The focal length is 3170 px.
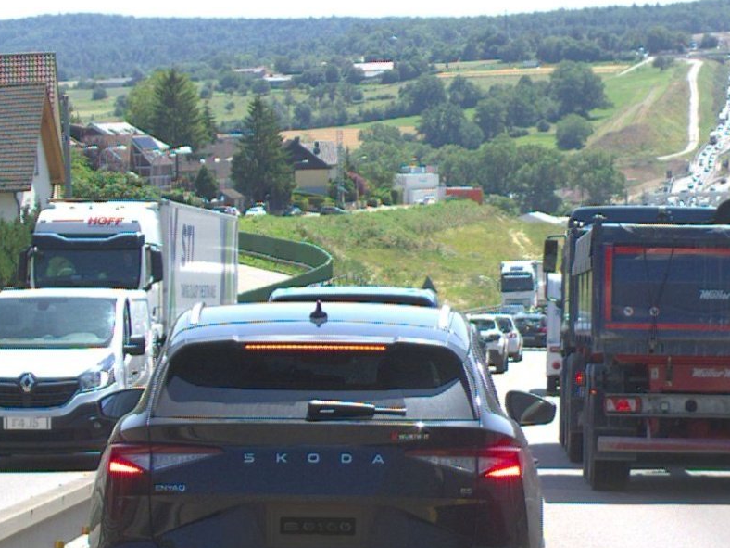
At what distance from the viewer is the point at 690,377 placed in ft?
93.9

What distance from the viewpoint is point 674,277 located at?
2798cm

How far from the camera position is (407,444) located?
11.7 m

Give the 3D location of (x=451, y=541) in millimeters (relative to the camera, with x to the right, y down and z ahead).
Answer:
(322, 986, 11777)

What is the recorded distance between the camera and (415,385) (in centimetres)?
1194

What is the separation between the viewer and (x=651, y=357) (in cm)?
2858

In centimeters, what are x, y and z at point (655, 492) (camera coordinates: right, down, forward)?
(265, 199, 2901)

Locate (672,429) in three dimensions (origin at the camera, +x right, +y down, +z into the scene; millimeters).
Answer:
(2877, 1451, 29673)

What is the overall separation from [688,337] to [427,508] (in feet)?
54.0

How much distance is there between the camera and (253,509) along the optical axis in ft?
38.5

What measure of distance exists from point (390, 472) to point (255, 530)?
546 millimetres

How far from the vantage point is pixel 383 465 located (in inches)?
464

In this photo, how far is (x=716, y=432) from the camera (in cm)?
2953

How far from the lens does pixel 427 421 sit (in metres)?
11.8
